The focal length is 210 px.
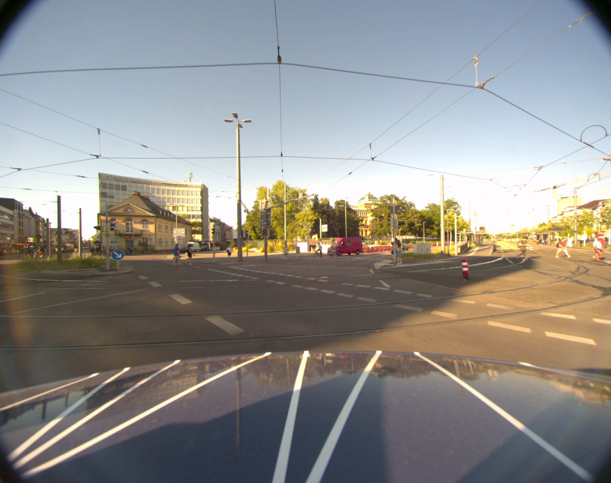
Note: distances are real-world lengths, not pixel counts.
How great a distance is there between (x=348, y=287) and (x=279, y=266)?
8.98 metres

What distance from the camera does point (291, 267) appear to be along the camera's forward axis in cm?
1539

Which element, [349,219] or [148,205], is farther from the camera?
[349,219]

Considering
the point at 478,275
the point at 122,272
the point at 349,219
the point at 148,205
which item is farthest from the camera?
the point at 349,219

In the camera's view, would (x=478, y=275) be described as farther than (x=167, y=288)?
Yes

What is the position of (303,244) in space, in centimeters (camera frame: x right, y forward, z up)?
(-72, 4332, -15)

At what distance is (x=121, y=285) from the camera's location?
31.1ft

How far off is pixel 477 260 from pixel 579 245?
112 ft

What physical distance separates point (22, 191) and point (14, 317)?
47.9 feet

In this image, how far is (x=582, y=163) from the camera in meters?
10.2

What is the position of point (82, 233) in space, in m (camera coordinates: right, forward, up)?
(-27.92, 26.71, 1.33)

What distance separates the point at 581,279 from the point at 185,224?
79.8m

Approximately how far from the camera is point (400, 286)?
26.7 feet

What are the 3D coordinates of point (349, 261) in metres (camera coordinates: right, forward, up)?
(3.83, 19.29, -1.60)

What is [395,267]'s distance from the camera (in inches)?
547

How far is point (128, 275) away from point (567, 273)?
902 inches

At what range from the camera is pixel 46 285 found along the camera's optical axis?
9951mm

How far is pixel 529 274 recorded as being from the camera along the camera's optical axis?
10.5 m

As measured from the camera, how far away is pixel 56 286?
9365 mm

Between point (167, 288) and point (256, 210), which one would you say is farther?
point (256, 210)

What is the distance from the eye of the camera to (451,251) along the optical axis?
25.3 metres

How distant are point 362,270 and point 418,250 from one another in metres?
8.96

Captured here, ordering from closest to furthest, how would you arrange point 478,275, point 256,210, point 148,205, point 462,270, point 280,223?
point 462,270 → point 478,275 → point 148,205 → point 280,223 → point 256,210
